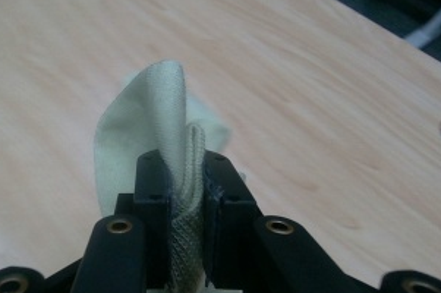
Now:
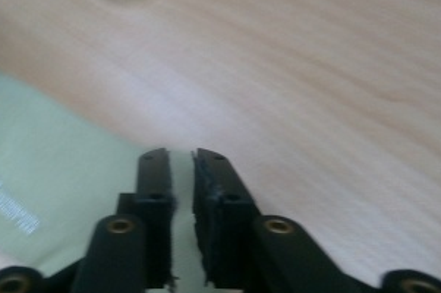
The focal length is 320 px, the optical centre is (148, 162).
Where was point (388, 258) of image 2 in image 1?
out of view
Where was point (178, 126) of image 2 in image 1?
out of view
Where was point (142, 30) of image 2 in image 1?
hidden
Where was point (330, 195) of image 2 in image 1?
out of view
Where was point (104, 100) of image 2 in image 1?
out of view
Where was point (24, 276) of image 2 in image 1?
on the gripper
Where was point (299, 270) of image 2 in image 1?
on the gripper
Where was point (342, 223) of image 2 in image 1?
out of view
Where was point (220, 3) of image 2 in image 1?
hidden
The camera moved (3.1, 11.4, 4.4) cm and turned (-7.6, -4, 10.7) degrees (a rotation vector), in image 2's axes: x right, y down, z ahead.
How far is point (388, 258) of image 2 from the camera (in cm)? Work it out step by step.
Same point in image 1: out of view, so can't triangulate
Depth ~ 13.7 cm
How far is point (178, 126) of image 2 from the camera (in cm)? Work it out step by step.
Same point in image 1: out of view, so can't triangulate
Depth ~ 16.7 cm
